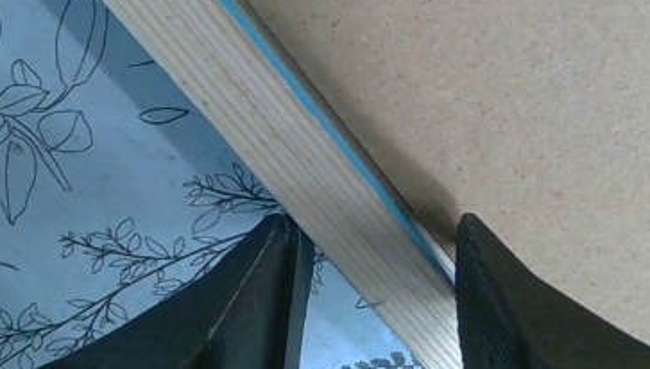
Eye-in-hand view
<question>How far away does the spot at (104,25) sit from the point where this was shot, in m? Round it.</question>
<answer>It's roughly 0.14 m from the lens.</answer>
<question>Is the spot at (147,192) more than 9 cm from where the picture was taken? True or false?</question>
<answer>True</answer>
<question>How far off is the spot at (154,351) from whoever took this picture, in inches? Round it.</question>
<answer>Roughly 3 in.</answer>
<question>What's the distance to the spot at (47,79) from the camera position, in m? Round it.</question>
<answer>0.14 m, roughly.</answer>
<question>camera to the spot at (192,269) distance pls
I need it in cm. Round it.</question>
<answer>The spot at (192,269) sits about 16 cm away.</answer>
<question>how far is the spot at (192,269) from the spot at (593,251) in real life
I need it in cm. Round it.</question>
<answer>Estimated: 8 cm.</answer>
